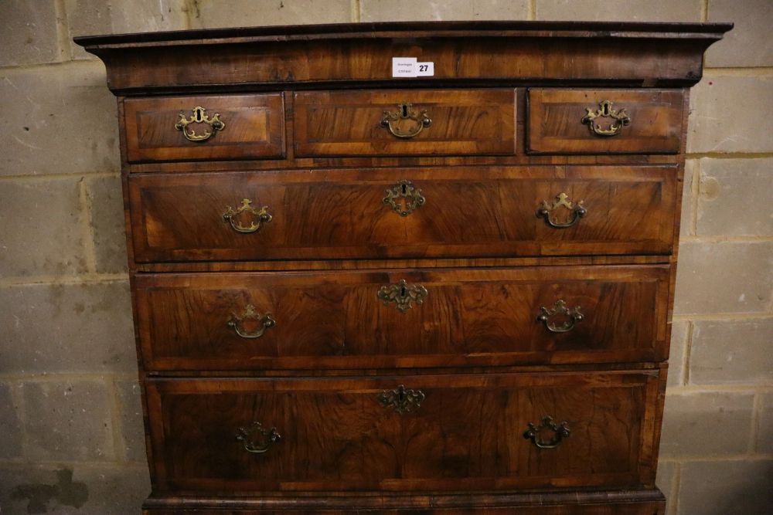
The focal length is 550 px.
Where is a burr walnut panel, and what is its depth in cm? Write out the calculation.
Position in the image: (391, 232)
Opposite edges: (132, 216), (673, 208)
Size in pixels = √((673 − 132)² + (216 − 208)²) = 541 px
True size ≈ 95.7 cm
Depth = focal length × true size / size in pixels = 550 × 95.7 / 541 = 97.3 cm
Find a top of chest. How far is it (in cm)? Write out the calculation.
Position in the image: (405, 40)
Opposite edges: (76, 40), (730, 26)
Size in pixels = √((730 − 76)² + (40 − 26)²) = 654 px
True size ≈ 111.5 cm
Depth = focal length × true size / size in pixels = 550 × 111.5 / 654 = 93.8 cm
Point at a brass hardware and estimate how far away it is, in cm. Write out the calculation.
Position in the image: (406, 115)
Opposite edges: (381, 121), (431, 120)
Size in pixels = √((431 − 381)² + (121 − 120)²) = 50 px
True size ≈ 8.7 cm
Depth = focal length × true size / size in pixels = 550 × 8.7 / 50 = 95.7 cm
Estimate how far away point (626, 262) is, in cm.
99.1
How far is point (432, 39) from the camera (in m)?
0.929
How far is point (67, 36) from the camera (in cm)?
132.1
